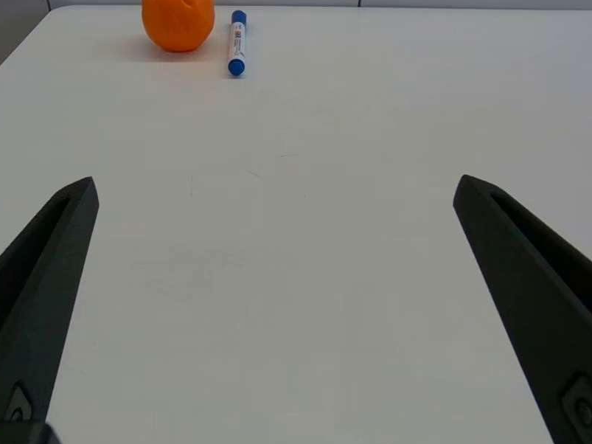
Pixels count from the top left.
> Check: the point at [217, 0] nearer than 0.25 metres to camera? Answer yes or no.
no
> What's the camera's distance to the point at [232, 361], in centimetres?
I'd say 22.3 centimetres.
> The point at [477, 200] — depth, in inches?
Maybe 4.6 inches.
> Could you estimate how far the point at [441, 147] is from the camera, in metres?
It's 0.377 metres away.
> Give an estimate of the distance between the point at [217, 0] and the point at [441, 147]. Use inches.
I'd say 15.0 inches.
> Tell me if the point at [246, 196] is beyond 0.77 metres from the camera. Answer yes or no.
no
